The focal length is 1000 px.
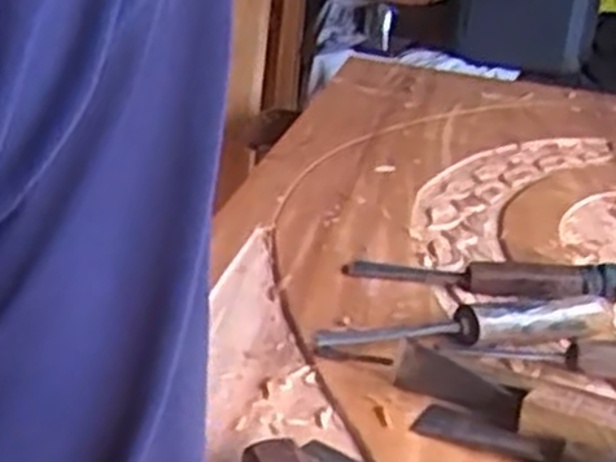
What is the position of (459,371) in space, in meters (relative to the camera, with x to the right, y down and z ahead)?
(0.097, 0.089, 0.630)

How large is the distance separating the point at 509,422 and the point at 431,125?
0.692m

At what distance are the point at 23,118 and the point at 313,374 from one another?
0.474 m

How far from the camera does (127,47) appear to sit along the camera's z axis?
224 millimetres

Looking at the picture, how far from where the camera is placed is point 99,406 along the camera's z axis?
0.859ft

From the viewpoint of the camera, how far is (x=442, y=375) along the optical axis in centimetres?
63.1

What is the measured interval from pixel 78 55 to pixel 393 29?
5.449ft

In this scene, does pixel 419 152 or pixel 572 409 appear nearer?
pixel 572 409

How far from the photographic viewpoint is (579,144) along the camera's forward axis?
48.71 inches

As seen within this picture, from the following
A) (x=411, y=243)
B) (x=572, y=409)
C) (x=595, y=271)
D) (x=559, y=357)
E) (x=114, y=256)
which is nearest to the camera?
(x=114, y=256)

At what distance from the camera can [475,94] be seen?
1.443m

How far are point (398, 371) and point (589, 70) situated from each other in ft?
3.915

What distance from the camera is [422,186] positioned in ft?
3.499

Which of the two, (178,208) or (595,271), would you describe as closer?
(178,208)

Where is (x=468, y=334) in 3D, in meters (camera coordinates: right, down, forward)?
(0.115, 0.073, 0.706)

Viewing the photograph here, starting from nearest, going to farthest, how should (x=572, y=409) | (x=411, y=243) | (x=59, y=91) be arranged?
(x=59, y=91) < (x=572, y=409) < (x=411, y=243)

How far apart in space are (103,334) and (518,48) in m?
1.465

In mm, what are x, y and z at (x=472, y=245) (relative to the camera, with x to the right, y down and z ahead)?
(151, 14, 908)

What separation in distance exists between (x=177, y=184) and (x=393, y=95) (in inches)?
46.03

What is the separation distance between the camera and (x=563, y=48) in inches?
64.42

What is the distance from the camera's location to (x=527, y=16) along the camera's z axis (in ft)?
5.297

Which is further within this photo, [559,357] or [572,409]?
[559,357]

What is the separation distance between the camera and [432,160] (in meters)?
1.146
